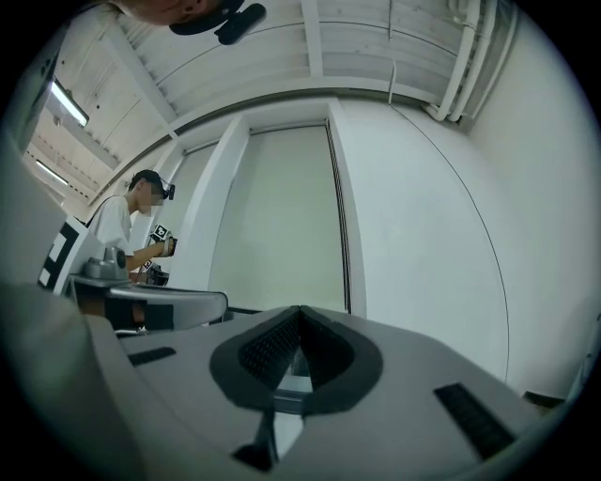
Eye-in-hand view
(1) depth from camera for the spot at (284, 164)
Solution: About 92.1 centimeters.
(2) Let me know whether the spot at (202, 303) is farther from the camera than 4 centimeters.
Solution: Yes.
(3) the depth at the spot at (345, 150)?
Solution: About 64.5 centimeters.
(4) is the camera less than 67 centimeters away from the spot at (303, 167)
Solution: No.
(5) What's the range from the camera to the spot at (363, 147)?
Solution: About 65.4 centimeters.
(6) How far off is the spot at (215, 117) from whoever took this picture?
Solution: About 105.8 centimeters.
